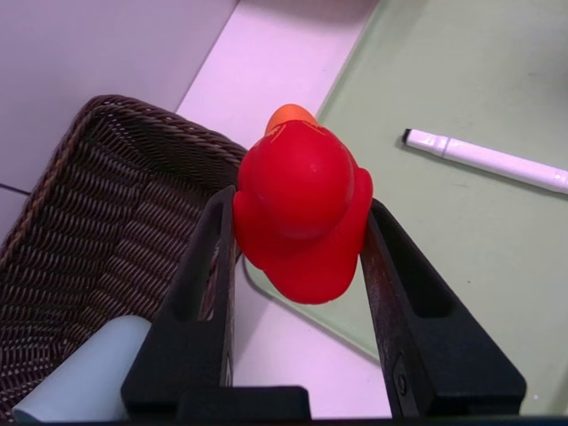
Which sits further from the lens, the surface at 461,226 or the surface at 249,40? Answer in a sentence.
The more distant is the surface at 249,40.
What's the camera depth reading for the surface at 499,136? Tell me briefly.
Around 32.3 cm.
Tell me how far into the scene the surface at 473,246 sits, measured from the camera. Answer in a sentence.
It's roughly 31.0 cm from the lens.
